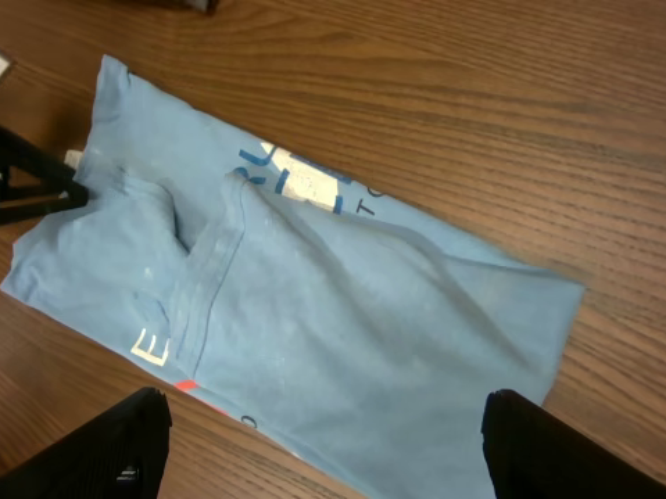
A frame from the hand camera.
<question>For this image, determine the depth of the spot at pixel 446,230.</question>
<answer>0.306 metres</answer>
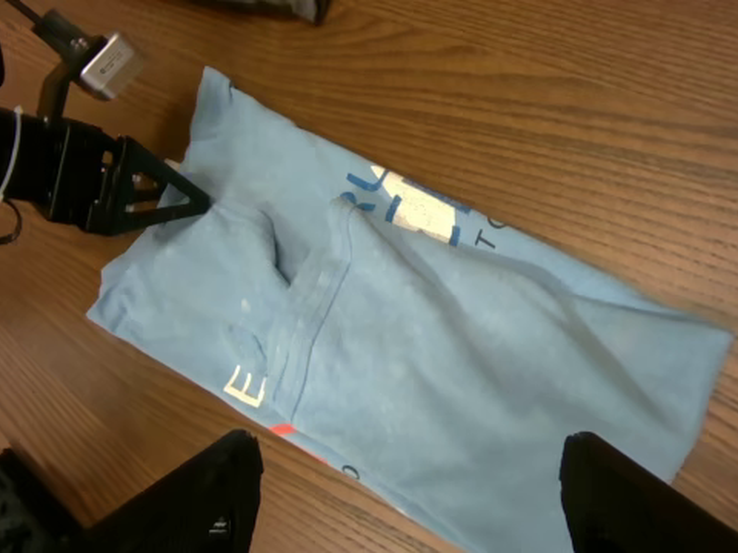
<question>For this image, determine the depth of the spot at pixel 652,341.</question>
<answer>0.265 metres</answer>
